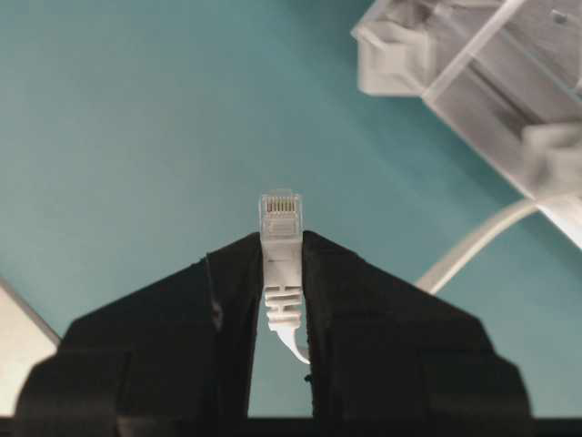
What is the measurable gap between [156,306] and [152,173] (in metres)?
0.162

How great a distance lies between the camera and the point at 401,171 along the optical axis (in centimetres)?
20.8

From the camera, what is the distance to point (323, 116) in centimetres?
21.3

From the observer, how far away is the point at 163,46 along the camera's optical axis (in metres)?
0.229

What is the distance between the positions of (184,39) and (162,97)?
0.96 inches

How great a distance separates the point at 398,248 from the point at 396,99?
5.3 centimetres

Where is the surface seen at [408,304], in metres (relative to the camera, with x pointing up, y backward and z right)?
(-0.012, -0.093, 0.019)

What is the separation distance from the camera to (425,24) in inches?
6.38

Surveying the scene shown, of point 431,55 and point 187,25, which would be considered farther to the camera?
point 187,25

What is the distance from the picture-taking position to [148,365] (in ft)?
0.245

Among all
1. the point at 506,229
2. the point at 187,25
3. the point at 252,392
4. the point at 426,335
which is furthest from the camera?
the point at 252,392

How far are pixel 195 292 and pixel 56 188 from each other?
19.1 cm

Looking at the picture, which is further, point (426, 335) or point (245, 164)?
point (245, 164)

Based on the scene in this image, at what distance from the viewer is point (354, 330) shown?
0.277ft

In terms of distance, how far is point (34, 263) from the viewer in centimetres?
28.0

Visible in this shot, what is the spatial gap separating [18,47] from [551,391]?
0.830 feet

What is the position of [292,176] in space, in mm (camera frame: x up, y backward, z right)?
(19, -223, 2)

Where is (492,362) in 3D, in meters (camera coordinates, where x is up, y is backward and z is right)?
(-0.017, -0.076, 0.026)

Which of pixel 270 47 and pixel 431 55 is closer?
pixel 431 55

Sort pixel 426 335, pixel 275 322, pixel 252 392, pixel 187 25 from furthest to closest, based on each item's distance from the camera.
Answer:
1. pixel 252 392
2. pixel 187 25
3. pixel 275 322
4. pixel 426 335

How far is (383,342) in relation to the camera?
3.21 inches

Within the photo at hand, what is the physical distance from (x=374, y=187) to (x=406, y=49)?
0.062 m

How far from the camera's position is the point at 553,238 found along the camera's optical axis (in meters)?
0.196
